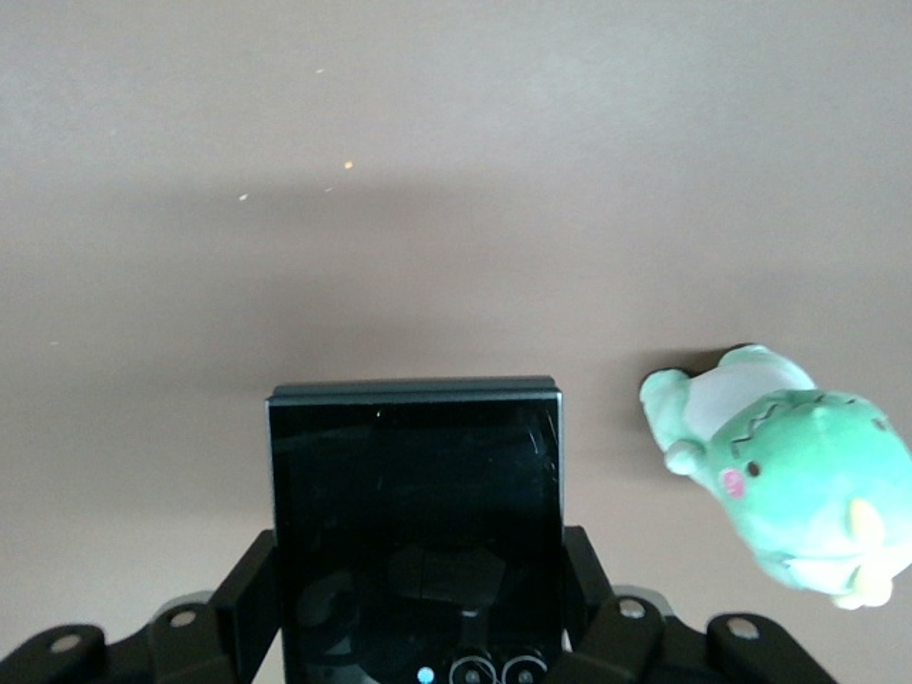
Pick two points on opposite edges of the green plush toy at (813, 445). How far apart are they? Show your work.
Real span ≈ 9.6 cm
Endpoints: (733, 521), (862, 399)
Span in pixels = sqrt((862 - 733)^2 + (521 - 399)^2) = 178 px
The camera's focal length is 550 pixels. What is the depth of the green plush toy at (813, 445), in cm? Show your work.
Depth = focal length * real span / span in pixels = 550 * 9.6 / 178 = 29.7 cm
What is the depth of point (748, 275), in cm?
41.2
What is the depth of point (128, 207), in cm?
40.5
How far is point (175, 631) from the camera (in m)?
0.104
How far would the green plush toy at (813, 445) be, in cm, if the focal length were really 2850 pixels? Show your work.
Depth = focal length * real span / span in pixels = 2850 * 9.6 / 178 = 153.7 cm
